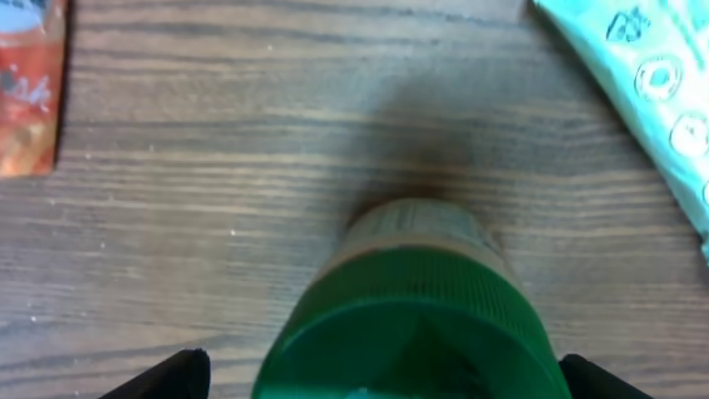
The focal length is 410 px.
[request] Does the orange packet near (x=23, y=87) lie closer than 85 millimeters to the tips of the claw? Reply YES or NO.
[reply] NO
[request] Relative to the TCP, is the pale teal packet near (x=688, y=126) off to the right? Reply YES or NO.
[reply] YES
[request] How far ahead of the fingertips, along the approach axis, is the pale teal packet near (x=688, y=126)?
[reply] About 44 millimeters
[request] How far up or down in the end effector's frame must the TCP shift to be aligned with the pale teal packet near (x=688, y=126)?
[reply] 49 millimeters up
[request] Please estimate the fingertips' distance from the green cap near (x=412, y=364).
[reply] About 26 millimeters
